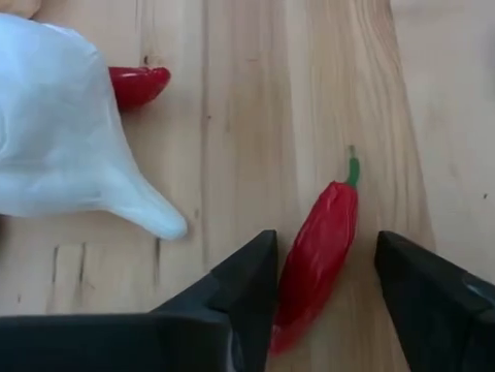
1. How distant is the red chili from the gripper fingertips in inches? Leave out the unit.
0.4
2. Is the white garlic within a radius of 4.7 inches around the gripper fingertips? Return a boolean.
true
